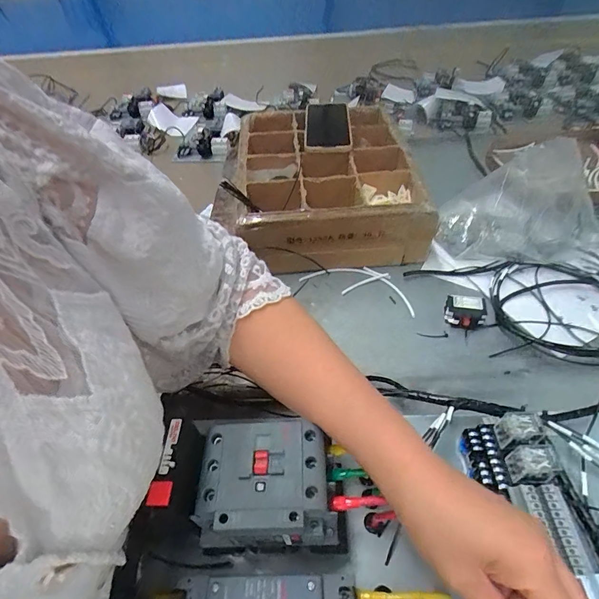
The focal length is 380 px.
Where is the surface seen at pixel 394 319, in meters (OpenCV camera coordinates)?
(0.129, 0.027, 0.513)

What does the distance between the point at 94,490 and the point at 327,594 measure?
191 mm

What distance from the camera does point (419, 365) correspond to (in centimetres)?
46.4

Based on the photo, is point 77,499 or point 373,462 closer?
point 77,499

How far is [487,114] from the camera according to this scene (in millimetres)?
2115

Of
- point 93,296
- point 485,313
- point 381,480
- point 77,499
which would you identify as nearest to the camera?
point 77,499

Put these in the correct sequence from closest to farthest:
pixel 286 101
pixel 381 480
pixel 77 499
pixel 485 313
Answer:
pixel 77 499 < pixel 381 480 < pixel 485 313 < pixel 286 101

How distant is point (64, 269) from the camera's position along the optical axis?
19.1 cm

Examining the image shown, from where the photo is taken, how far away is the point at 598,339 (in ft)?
1.556

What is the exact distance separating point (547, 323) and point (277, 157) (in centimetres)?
45.1

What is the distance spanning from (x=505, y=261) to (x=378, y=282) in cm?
18.5

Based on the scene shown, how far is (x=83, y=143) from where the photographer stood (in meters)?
0.198

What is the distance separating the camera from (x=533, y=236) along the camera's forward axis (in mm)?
567

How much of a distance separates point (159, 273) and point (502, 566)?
0.889ft

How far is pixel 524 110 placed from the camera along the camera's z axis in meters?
2.273

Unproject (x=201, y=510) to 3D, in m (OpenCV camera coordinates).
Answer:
(-0.069, 0.149, 0.266)

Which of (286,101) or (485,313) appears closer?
(485,313)

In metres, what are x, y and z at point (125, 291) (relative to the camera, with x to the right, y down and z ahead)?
(-0.109, -0.005, 0.236)

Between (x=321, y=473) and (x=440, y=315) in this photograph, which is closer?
(x=321, y=473)

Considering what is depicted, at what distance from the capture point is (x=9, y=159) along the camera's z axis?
176mm

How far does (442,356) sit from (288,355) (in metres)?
0.257

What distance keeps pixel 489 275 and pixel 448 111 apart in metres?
1.871

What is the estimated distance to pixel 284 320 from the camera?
30.7 cm
